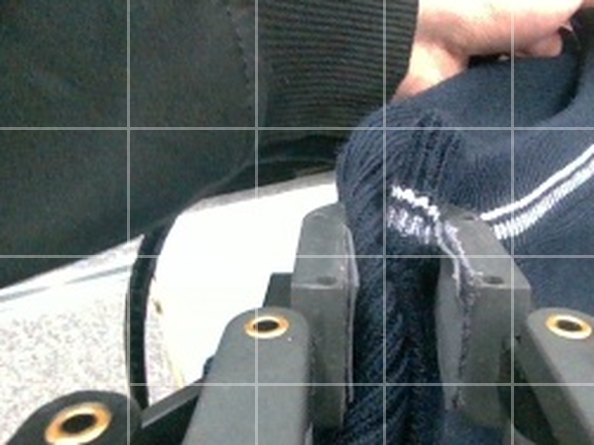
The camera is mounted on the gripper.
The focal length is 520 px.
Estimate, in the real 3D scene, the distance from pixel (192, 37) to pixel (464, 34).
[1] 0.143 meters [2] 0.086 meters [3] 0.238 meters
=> [2]
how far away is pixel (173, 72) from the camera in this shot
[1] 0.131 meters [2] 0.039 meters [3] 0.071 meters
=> [1]
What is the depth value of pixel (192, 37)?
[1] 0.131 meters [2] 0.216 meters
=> [1]
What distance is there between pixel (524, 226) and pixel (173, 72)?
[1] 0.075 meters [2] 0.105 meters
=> [2]
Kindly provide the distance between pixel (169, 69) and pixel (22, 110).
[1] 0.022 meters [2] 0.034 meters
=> [2]
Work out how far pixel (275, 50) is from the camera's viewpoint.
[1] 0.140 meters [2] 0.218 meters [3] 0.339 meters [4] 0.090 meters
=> [1]
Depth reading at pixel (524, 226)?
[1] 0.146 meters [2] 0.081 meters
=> [1]
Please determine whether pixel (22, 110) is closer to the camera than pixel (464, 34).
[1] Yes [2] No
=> [1]
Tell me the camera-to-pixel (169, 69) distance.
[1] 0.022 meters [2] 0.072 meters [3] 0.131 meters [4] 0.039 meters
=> [3]
